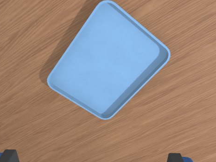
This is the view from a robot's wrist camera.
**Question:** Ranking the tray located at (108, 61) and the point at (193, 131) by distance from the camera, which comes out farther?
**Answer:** point at (193, 131)

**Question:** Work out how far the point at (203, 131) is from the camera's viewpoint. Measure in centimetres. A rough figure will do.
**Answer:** 50

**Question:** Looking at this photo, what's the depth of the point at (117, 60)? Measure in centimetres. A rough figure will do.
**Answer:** 41

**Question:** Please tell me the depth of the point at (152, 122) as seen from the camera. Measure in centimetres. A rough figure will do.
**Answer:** 49

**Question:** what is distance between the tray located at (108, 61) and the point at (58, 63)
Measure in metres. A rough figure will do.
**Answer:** 0.11

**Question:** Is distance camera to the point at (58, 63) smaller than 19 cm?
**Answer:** no

